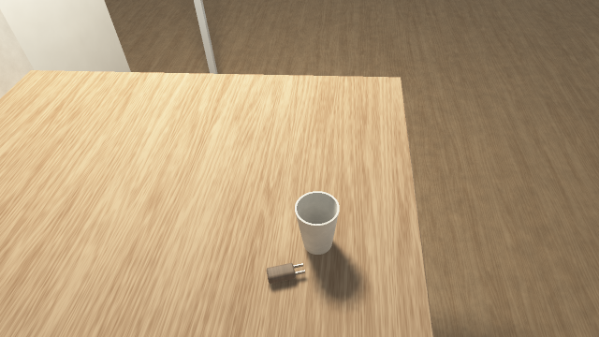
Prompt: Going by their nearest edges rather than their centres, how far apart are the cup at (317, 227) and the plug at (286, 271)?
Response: 0.028 metres

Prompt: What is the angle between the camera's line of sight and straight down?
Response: 46 deg

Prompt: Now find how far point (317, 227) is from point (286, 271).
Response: 0.089 metres

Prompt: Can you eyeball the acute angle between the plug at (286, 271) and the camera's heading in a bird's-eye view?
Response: 80 deg

